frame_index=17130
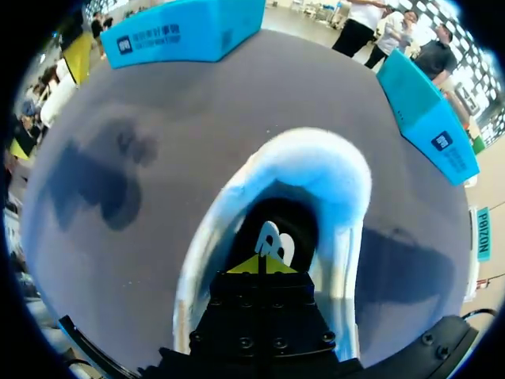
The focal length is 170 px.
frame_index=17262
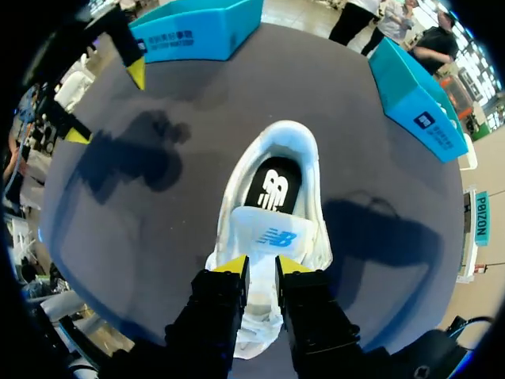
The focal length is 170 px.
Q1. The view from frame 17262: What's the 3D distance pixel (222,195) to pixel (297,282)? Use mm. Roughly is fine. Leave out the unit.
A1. 176

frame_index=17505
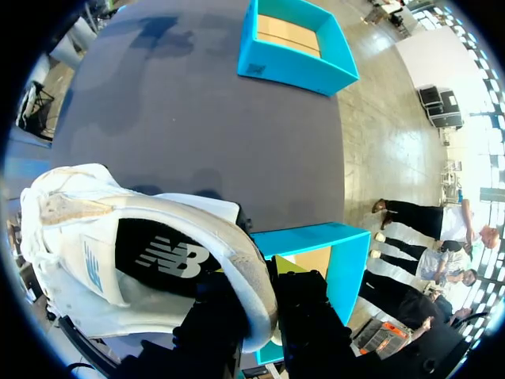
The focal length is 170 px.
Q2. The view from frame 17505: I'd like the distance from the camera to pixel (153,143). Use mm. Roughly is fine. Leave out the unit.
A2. 324

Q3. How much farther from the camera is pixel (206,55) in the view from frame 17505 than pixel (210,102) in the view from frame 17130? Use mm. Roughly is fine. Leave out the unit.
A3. 135

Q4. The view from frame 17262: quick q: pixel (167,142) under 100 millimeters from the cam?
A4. nope

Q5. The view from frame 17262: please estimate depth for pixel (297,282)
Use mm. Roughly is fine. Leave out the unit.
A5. 74

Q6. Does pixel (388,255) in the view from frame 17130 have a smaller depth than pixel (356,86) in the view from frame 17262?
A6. yep

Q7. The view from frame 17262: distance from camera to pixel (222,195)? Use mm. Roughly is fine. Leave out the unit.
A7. 233

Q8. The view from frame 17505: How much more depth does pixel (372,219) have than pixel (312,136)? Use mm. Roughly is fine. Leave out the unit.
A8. 1172

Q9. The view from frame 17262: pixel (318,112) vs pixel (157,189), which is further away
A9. pixel (318,112)

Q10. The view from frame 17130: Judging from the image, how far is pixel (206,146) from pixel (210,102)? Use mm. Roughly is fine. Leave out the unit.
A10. 75

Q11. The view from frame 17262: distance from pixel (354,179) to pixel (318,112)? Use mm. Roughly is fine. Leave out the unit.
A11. 140

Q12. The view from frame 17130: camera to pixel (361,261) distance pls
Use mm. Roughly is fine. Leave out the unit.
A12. 150

